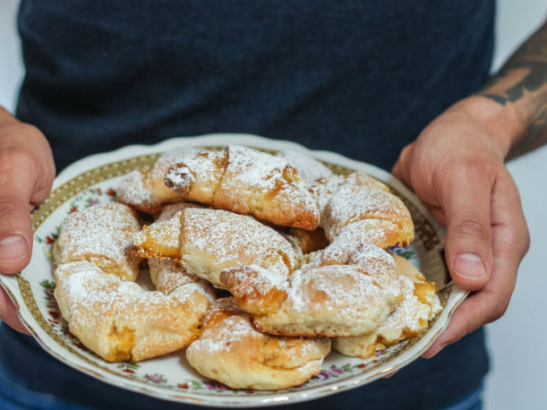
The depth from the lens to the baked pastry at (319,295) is twenty-one inches.
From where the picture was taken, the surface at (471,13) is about thirty-one inches away.
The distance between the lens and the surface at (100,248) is twenty-four inches.
